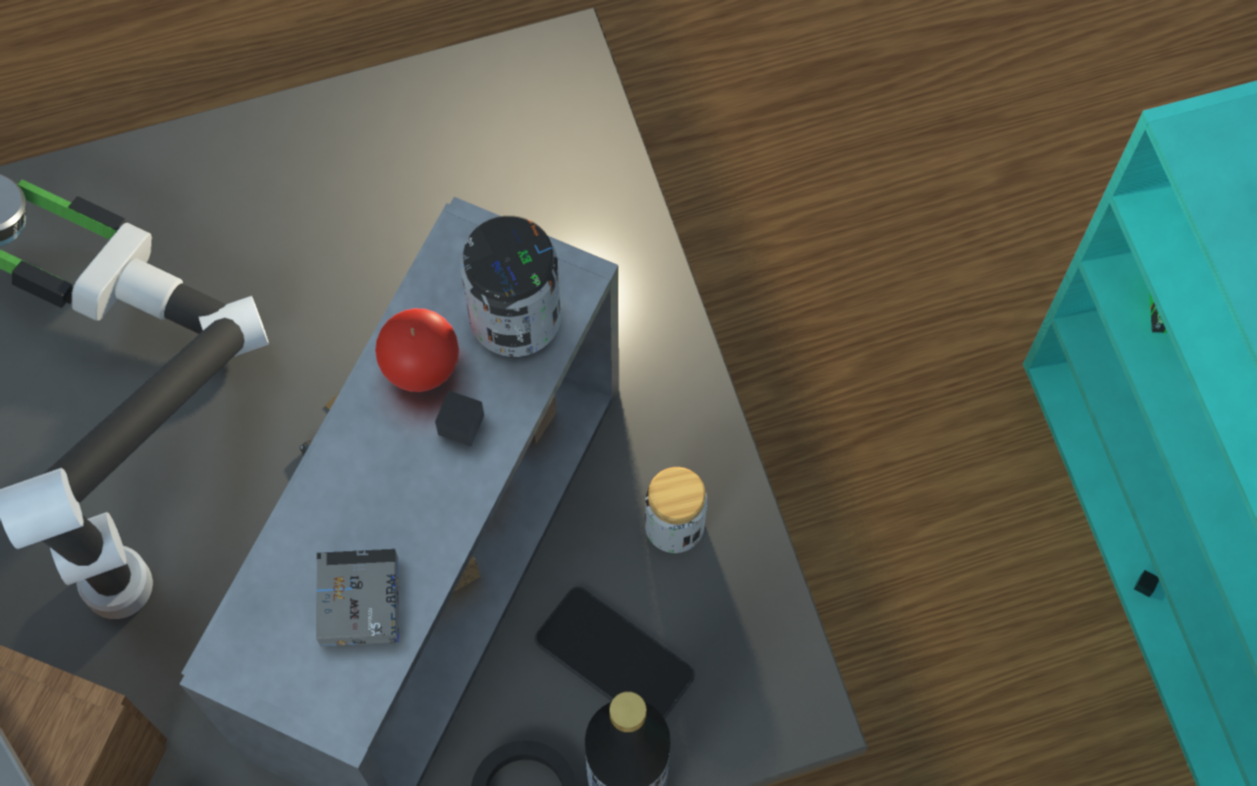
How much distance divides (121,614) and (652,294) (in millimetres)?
646

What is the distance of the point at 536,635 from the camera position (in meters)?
1.92

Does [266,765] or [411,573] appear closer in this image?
[411,573]

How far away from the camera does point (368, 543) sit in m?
1.66

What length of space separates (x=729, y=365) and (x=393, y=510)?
4.365 feet

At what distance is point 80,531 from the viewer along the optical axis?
1.72m

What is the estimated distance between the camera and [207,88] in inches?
123.31

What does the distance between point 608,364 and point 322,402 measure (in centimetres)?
31.8

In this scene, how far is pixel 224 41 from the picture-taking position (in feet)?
10.39

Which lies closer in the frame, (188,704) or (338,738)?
(338,738)

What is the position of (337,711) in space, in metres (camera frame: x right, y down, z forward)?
(-0.243, 0.266, 1.600)

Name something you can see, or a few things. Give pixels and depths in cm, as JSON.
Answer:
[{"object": "phone", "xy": [612, 652], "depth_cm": 191.3}, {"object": "bottle", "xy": [628, 744], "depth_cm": 164.2}]

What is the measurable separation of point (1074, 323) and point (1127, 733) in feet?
1.93

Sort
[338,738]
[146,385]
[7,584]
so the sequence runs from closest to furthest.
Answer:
[338,738], [146,385], [7,584]

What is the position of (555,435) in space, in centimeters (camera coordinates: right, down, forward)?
(-7.6, 4.4, 199.3)

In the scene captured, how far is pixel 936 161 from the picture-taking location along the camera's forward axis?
3082 mm

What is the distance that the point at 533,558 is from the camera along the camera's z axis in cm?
196.0

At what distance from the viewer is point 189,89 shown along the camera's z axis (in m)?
3.13
